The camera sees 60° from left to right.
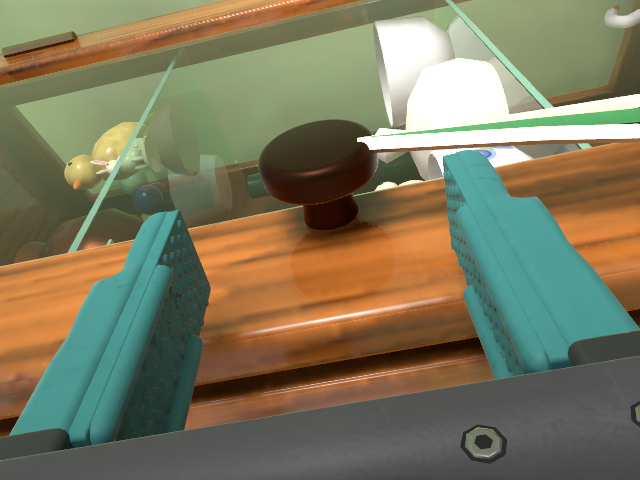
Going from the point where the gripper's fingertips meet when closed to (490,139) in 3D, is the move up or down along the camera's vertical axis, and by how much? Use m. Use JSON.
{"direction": "up", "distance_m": 0.027}

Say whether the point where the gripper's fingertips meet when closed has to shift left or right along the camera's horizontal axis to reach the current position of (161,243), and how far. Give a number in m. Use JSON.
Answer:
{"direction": "left", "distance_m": 0.038}

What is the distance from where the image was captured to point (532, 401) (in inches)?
2.43

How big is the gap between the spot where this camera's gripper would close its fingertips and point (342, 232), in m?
0.044

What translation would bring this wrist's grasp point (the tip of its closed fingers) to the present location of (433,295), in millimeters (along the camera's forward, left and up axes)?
(9, -34, -20)

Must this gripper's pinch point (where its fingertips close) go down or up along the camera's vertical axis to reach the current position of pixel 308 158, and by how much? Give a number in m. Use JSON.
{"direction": "up", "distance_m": 0.023}

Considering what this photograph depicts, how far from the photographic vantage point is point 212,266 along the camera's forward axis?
19.7 centimetres

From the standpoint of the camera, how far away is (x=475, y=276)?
0.125 meters

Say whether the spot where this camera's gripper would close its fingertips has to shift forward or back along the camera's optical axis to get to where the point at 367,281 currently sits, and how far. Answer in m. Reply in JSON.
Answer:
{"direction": "forward", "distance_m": 0.020}

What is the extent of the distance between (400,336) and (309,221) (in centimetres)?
5.8

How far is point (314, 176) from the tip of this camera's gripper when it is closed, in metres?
0.027

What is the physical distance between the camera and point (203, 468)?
2.50 inches

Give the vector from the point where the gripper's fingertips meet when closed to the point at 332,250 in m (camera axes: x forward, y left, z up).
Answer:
(0.036, -0.005, -0.007)

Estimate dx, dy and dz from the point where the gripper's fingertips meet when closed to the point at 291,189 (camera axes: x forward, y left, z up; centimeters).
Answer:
(2.6, 0.9, 1.3)

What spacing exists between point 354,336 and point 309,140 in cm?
7.1

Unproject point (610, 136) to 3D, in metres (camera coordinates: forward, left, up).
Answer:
(0.160, -0.085, 0.030)

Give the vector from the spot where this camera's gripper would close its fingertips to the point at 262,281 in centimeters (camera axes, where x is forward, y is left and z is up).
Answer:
(3.1, 1.9, -1.8)

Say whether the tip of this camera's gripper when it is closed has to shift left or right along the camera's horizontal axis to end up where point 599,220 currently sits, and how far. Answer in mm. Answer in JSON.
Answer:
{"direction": "right", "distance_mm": 88}

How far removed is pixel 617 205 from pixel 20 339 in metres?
0.203

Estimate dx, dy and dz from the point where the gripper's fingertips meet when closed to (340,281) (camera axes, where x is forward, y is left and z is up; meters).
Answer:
(0.023, -0.007, -0.017)
